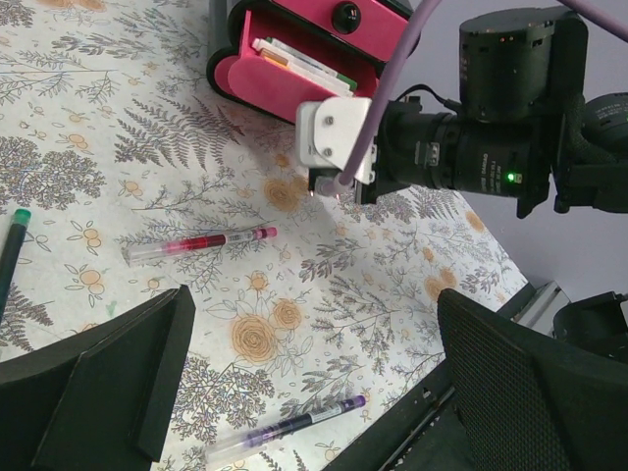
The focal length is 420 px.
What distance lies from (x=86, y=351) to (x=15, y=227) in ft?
0.80

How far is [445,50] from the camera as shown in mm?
738

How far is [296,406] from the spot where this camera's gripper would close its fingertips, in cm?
20.6

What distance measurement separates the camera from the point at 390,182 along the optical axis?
0.34 meters

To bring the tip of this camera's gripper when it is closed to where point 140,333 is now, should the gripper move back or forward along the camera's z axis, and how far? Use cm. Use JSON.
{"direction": "back", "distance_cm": 4.3}

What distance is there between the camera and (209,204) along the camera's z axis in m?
0.39

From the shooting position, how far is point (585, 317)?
39.0 cm

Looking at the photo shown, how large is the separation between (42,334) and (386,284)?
320 mm

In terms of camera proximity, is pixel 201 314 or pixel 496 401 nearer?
pixel 496 401

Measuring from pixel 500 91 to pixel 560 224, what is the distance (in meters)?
0.52

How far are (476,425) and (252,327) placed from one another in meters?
0.25

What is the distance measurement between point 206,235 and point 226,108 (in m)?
0.19

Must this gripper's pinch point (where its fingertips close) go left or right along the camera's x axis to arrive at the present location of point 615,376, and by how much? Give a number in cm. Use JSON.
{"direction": "right", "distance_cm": 5.0}

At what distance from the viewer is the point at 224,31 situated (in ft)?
1.37

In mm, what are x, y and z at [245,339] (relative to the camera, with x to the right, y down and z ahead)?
(-54, 81, 332)

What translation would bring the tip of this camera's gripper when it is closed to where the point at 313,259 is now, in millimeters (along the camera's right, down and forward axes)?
(0, 4, 276)

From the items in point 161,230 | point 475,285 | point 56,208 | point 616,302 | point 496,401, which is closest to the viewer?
point 496,401

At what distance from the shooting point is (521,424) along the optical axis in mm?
86

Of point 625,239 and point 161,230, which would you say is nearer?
point 161,230

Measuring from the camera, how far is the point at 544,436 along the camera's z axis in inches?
3.04

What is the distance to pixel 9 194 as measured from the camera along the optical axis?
29.6 cm

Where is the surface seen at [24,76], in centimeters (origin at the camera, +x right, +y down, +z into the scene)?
(-24.8, -13.7, 36.2)

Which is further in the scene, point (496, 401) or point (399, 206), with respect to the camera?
point (399, 206)

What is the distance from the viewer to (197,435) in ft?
0.89

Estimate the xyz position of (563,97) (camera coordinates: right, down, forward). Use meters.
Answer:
(0.151, -0.084, 0.253)

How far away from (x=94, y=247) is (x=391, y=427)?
0.28 m

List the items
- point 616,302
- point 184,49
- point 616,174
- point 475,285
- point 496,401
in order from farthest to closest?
point 475,285 → point 184,49 → point 616,302 → point 616,174 → point 496,401
